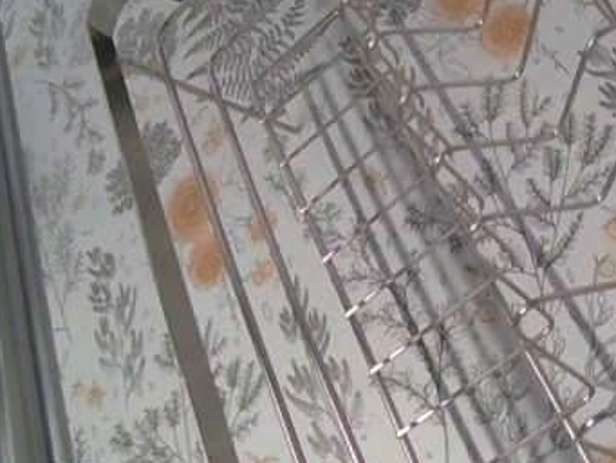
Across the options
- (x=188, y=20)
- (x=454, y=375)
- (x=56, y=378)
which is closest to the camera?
(x=454, y=375)

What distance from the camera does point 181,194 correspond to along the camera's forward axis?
1.550ft

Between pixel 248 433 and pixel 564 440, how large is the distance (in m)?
0.161

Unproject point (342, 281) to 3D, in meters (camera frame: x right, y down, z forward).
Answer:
(0.018, 0.024, 0.379)

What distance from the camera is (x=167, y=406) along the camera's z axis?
1.397 ft

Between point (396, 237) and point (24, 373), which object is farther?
point (24, 373)

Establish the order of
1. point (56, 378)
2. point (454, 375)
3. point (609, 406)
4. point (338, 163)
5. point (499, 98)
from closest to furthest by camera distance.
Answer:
point (609, 406)
point (454, 375)
point (499, 98)
point (338, 163)
point (56, 378)

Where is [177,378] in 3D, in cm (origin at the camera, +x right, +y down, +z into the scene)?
(-6.5, 7.7, 42.7)

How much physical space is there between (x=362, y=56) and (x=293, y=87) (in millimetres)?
46

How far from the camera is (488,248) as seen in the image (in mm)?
334

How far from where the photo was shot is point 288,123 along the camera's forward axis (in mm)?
428

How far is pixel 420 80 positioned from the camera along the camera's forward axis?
1.275 ft

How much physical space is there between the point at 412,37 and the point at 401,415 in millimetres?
192

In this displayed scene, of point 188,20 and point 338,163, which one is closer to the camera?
point 338,163

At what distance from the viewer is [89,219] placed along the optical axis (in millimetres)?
519

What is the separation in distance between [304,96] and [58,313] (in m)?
0.204

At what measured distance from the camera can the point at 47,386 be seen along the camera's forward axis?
49.0cm

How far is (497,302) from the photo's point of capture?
32.3cm

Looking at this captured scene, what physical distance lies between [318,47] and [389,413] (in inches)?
8.33

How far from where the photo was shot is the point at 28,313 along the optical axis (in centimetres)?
52.5

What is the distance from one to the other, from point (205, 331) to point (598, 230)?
0.216 m

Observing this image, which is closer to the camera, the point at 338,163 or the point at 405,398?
the point at 405,398

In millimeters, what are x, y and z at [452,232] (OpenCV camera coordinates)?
(65, 0, 345)
